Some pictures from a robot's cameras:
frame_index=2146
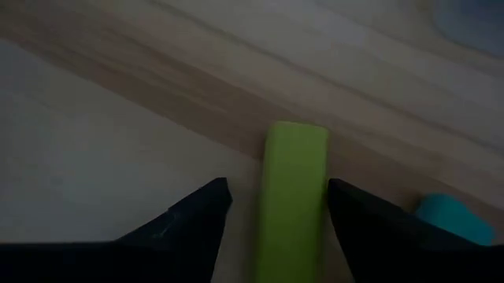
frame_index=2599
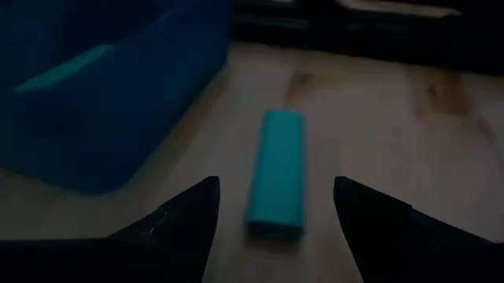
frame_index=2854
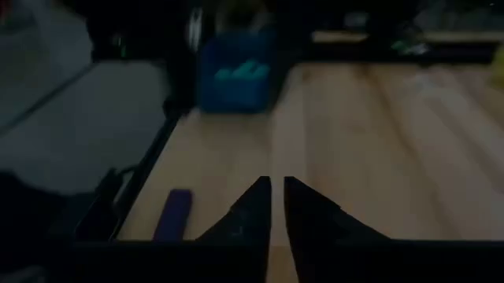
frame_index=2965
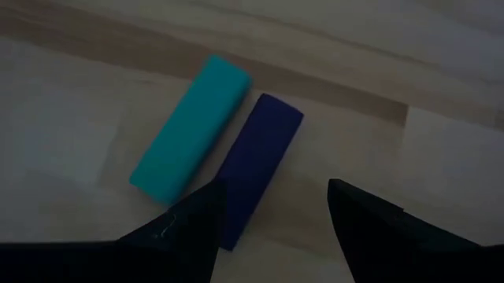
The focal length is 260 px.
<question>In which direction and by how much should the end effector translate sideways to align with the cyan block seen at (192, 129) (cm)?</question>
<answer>Approximately 4.1 centimetres left.</answer>
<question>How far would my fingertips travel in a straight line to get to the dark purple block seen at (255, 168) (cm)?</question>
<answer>It's 1.5 centimetres.</answer>
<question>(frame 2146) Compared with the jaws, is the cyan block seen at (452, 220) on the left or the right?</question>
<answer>Going by the photo, right.</answer>
